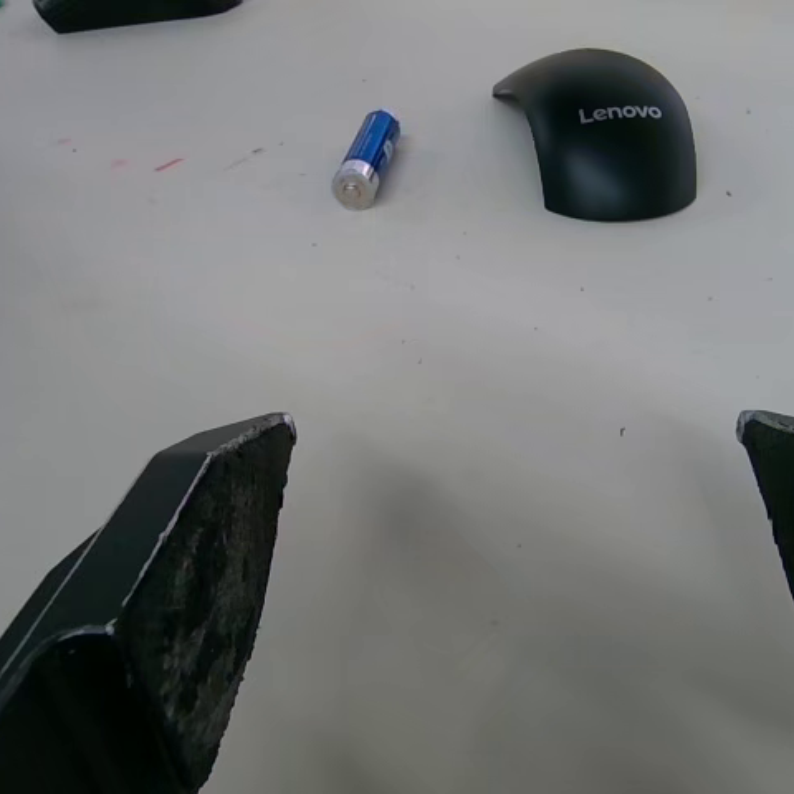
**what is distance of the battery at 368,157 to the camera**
20.4cm

